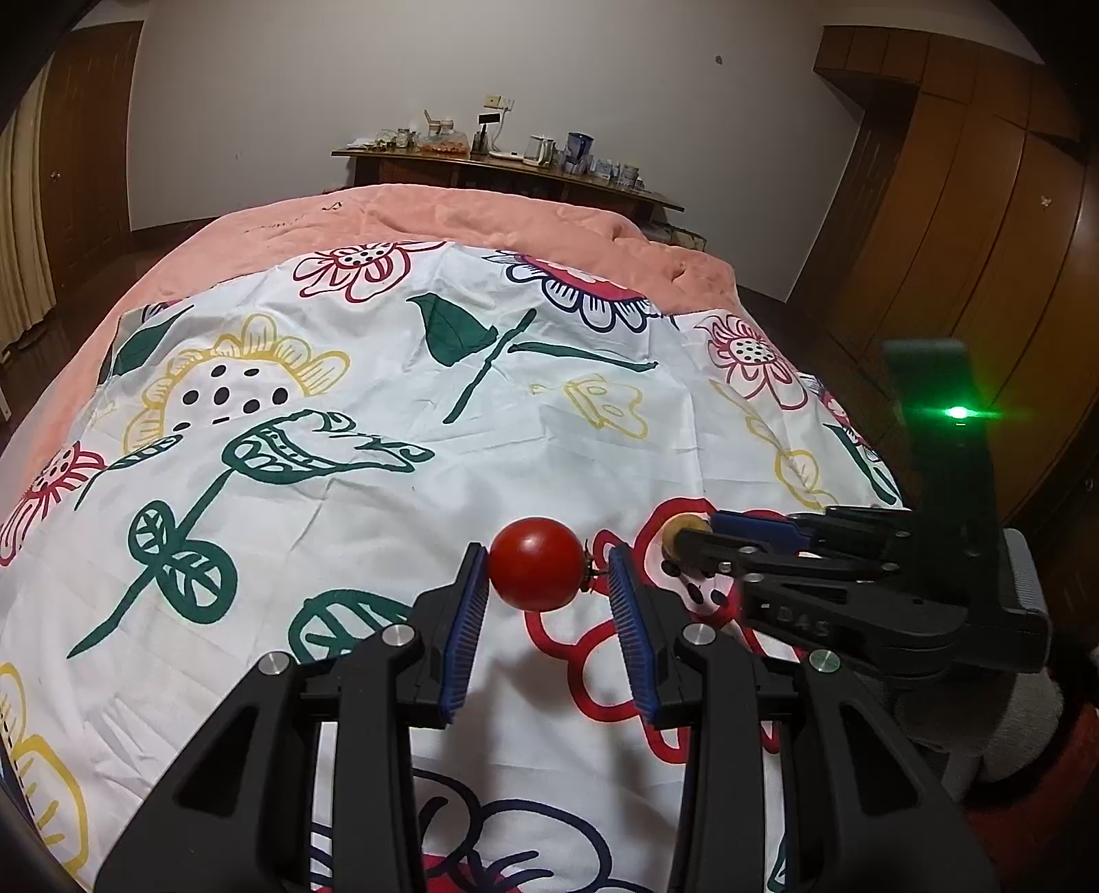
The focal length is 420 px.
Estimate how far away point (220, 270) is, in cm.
60.5
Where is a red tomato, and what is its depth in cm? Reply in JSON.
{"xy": [538, 565], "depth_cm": 11.6}
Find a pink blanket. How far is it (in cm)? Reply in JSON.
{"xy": [426, 213], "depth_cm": 84.9}
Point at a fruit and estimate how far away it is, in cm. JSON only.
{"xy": [670, 535], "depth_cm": 21.9}
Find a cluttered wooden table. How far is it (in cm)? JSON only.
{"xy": [509, 168], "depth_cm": 184.5}
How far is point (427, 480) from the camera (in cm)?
20.3
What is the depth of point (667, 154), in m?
2.205
